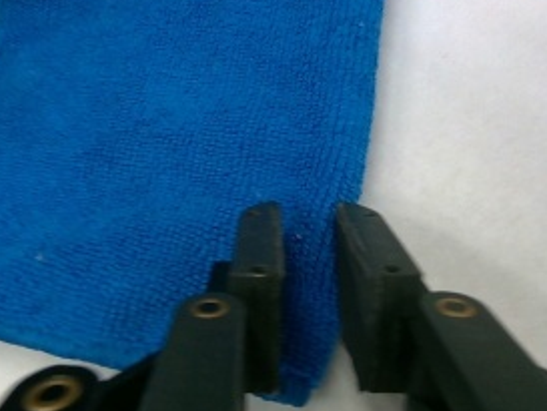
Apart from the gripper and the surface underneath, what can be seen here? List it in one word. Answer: Cloth
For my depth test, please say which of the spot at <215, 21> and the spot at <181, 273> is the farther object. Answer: the spot at <215, 21>
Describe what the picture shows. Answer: A black gripper is positioned over the edge of a blue textured towel lying on a white surface.
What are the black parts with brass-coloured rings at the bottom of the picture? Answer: They are the fingers and linkages of the gripper.
